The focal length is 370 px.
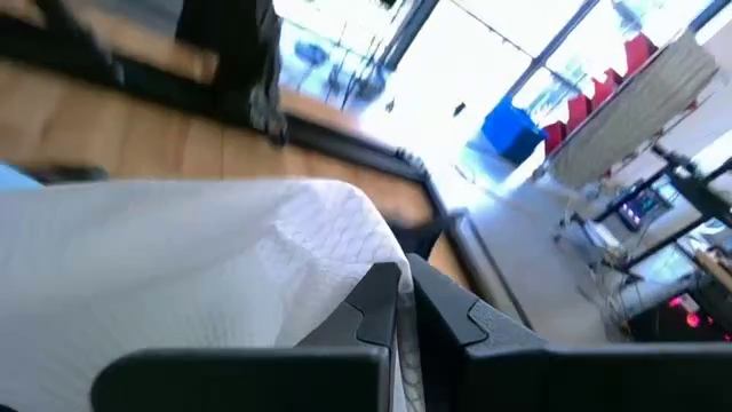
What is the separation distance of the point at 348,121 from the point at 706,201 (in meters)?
3.36

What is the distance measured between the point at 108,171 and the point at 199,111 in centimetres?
16.1

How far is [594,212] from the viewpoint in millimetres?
3871

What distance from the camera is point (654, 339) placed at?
266.8 centimetres

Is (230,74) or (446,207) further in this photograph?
(446,207)

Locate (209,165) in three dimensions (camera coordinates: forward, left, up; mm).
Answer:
(444, 188, 51)

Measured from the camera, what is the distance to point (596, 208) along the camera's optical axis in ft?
12.83

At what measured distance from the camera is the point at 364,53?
3.78 m

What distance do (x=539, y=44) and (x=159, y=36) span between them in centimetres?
422.8

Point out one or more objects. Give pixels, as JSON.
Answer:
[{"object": "white cloth", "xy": [325, 235]}]

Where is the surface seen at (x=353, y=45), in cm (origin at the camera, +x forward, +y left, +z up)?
(372.2, 12.3, 163.7)

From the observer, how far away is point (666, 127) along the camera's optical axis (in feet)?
12.45

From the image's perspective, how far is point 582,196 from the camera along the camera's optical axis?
4.14 meters

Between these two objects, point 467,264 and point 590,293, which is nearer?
point 467,264

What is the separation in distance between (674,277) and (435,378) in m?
3.92

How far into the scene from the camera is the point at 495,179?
139.42 inches

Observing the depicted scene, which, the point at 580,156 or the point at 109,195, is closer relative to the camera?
the point at 109,195

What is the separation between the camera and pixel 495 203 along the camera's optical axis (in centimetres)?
316.0
